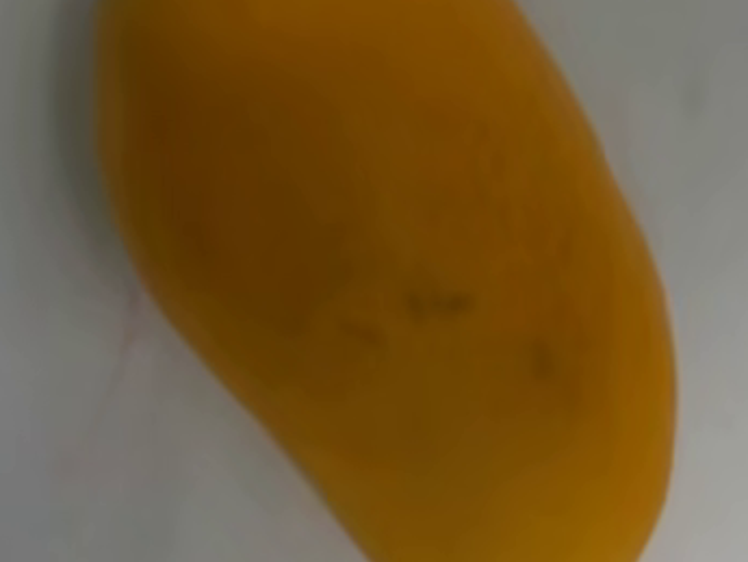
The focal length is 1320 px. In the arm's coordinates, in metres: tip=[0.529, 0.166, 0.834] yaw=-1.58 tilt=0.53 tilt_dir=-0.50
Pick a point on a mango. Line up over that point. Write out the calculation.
Mango: at (371, 231)
Where the gripper would land: (220, 374)
Error right in the picture ≈ 0.015 m
Error up in the picture ≈ 0.019 m
Picture right, in the arm's axes = (cos(yaw), sin(yaw)) = (cos(-1.58), sin(-1.58)) = (-0.009, -1.000)
Picture up, in the arm's axes = (-sin(yaw), cos(yaw)) = (1.000, -0.009)
Move = error right × picture right + error up × picture up = 0.015 × (-0.009, -1.000) + 0.019 × (1.000, -0.009) = (0.019, -0.015) m
Goal = tip + move = (0.529, 0.166) + (0.019, -0.015) = (0.548, 0.151) m
Distance to move = √(0.019² + (-0.015)²) = 0.024 m
Lined up before moving (within 0.02 m)? 0.024 ≥ 0.02, so no
